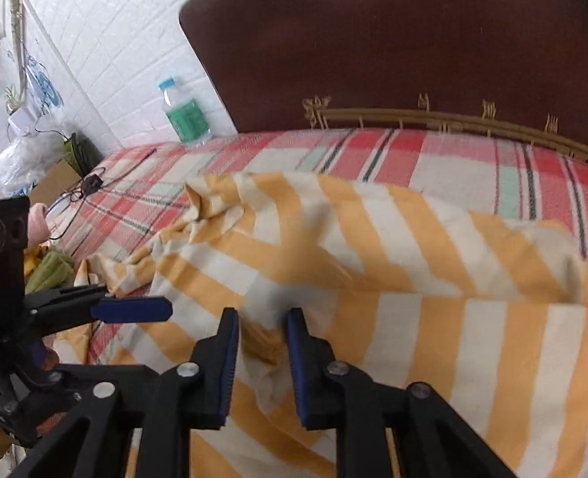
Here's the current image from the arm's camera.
(1) Less than 30 centimeters from the camera: is that where the spot at (178,252) is?
Solution: yes
(2) How far away does the spot at (147,111) sit from the point where this was shot?
Solution: 56.9 centimeters
(3) In three-dimensional space, how far apart are the spot at (307,58) and the spot at (338,120)?
Solution: 8.9 centimeters
(4) From where this photo was taken, how far away is the spot at (47,374)?
Solution: 7.4 centimeters
(5) Is the spot at (329,129) more than 10 centimeters from where the picture was taken?
Solution: yes
(6) In this image, which is closer: the spot at (307,58) or the spot at (338,120)?
Solution: the spot at (307,58)
